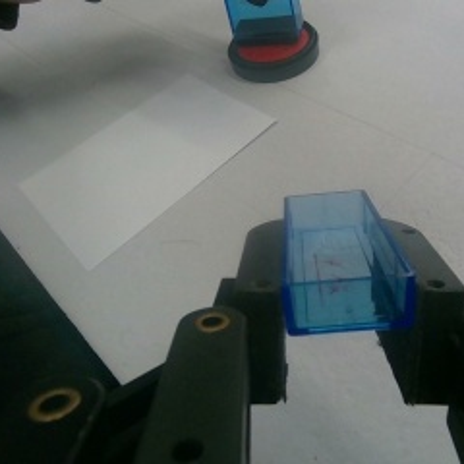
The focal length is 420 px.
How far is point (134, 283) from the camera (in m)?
0.222
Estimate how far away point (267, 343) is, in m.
0.078
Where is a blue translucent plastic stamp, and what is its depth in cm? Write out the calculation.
Position in the image: (275, 43)
Endpoints: (232, 40), (318, 40)
Span in the image = 318 - 232 = 86 px
Physical span ≈ 6.2 cm
Distance = focal length * physical span / span in the image = 420 * 6.2 / 86 = 30.3 cm
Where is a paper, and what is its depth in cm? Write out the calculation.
Position in the image: (101, 192)
Endpoints: (54, 227), (222, 93)
Span in the image = sqrt((222 - 54)^2 + (227 - 93)^2) = 215 px
Physical span ≈ 14.5 cm
Distance = focal length * physical span / span in the image = 420 * 14.5 / 215 = 28.3 cm
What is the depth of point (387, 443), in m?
0.160
